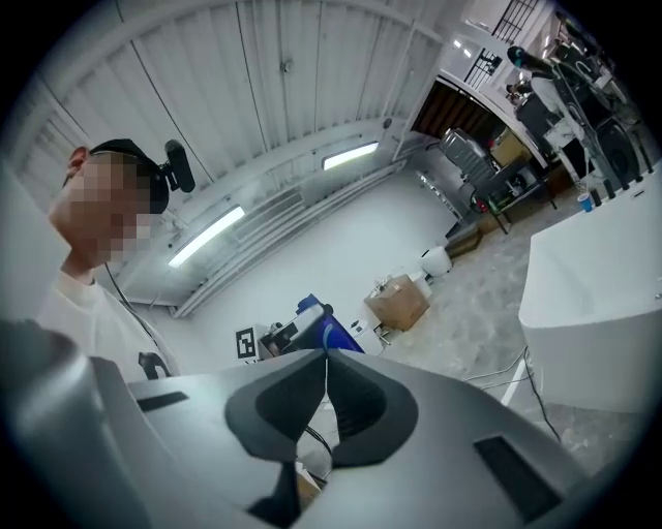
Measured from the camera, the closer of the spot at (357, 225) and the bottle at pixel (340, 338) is the bottle at pixel (340, 338).
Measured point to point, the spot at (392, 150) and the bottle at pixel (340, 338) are 441 centimetres apart.
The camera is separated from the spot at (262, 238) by 258 centimetres.
